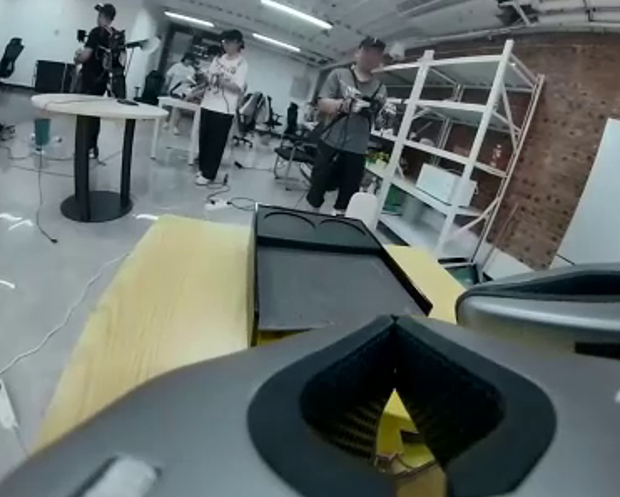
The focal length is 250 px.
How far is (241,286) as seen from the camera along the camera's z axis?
1.748 ft

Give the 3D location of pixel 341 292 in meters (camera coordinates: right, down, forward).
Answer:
(0.051, 0.074, 0.432)

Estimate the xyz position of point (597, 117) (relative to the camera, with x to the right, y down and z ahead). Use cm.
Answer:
(287.1, -125.7, 123.7)

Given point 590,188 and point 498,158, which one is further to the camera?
point 498,158

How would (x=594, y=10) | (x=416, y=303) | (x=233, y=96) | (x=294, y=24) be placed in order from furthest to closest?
(x=294, y=24) > (x=233, y=96) > (x=594, y=10) > (x=416, y=303)

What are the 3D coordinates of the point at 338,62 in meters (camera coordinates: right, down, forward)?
(0.560, -5.952, 6.880)

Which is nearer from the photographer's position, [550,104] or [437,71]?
[550,104]

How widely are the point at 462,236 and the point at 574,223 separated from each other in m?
1.891

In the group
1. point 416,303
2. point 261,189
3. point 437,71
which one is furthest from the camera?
point 261,189

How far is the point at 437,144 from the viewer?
11.284ft

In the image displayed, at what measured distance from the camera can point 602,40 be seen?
2.914 ft

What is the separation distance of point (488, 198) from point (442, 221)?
2.798 feet

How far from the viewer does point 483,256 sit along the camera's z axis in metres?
2.783

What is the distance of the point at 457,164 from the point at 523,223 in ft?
4.492

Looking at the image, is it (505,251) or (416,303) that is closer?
(416,303)

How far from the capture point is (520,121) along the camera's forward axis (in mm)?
2090

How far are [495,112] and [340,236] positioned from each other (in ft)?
8.427

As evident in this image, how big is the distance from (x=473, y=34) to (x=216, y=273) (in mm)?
4548

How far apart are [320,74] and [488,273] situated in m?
8.189

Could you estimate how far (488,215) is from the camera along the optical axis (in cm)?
263.4

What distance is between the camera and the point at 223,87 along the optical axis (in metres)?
3.370

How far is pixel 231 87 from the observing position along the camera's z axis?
11.100ft

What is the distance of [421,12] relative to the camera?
2.674 meters
